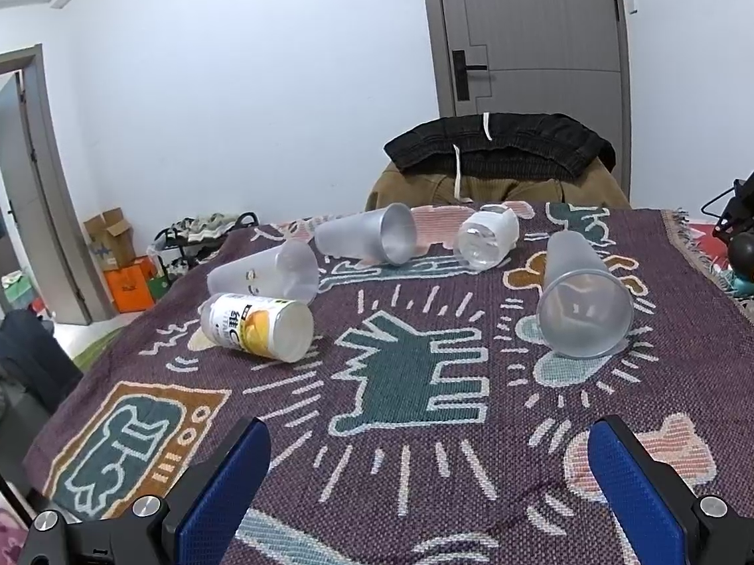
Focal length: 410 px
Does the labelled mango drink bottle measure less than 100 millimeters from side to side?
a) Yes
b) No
a

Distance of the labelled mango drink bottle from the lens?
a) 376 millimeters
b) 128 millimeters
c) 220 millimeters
a

